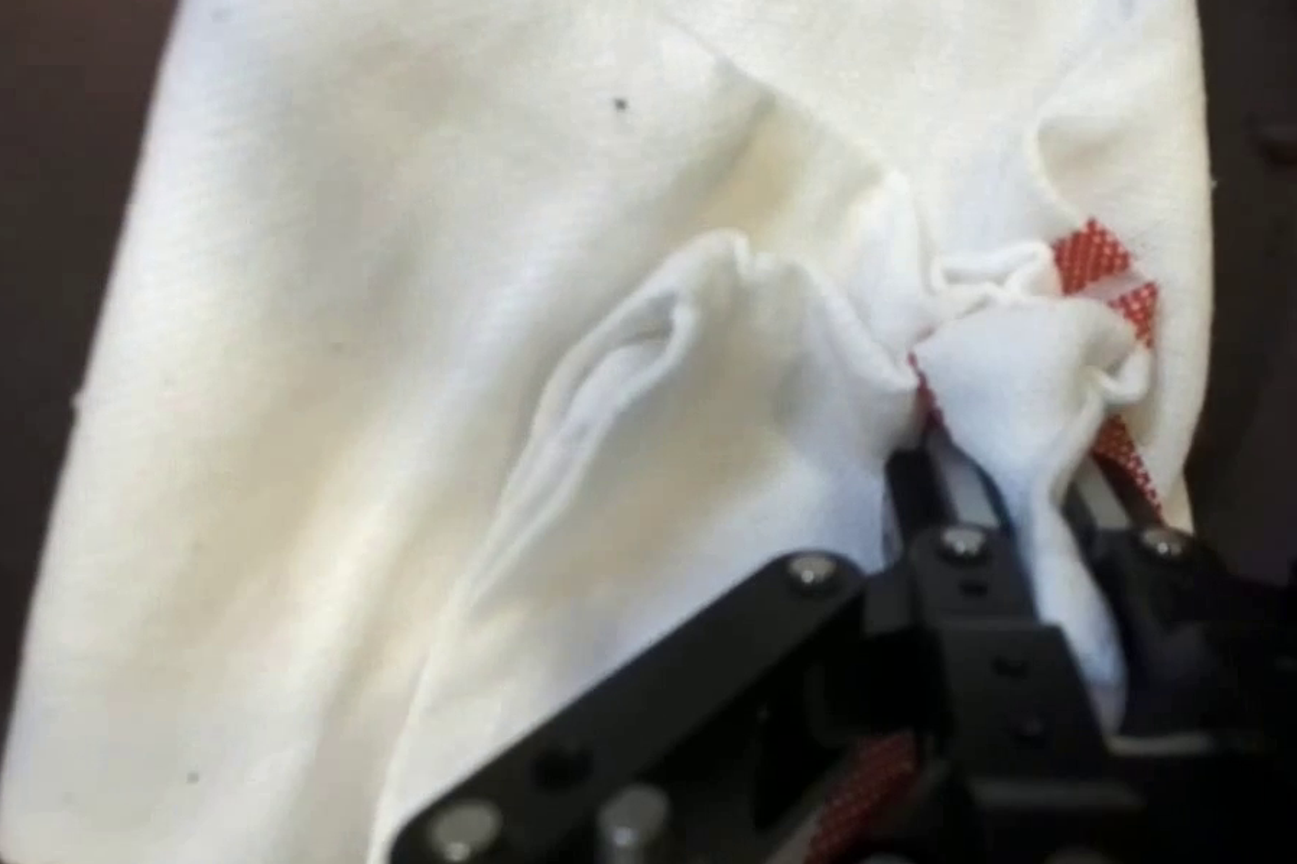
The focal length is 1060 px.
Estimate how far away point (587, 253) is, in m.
0.176
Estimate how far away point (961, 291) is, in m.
0.174
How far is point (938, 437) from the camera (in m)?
0.167
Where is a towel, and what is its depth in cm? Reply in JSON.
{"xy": [676, 155], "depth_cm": 17.4}
